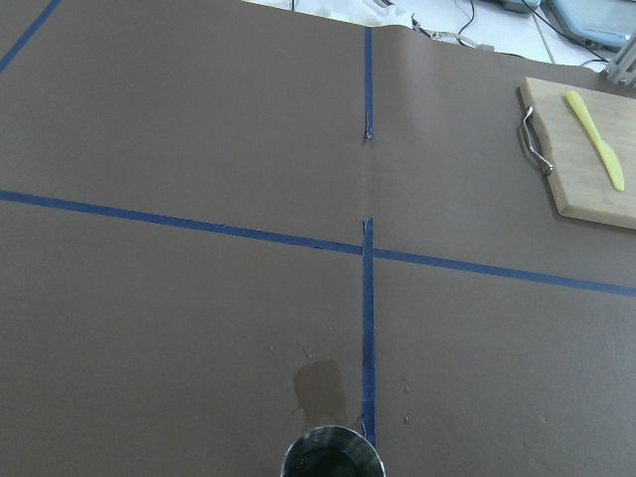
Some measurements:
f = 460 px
the surface at (358,69) range from camera (cm) ... 59.7
range the surface at (345,141) to the surface at (70,171) (cm) ... 27.7
point-to-point distance the surface at (411,53)–the surface at (35,275) (cm) ... 53.3
